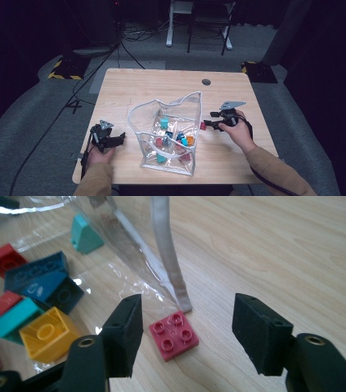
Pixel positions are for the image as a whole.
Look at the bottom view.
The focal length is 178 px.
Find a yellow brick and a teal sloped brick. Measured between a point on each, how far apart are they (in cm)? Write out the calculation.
Yellow brick: at (44, 335), depth ≈ 14.4 cm
Teal sloped brick: at (83, 234), depth ≈ 20.4 cm
Gap across the image ≈ 10.2 cm
Depth gap = 20.4 - 14.4 = 6.0 cm
Straight-line distance = sqrt(gap across the image^2 + depth gap^2) = sqrt(10.2^2 + 6.0^2) = 11.8 cm
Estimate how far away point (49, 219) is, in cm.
27.8
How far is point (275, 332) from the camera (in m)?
0.069
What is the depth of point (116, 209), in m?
0.261
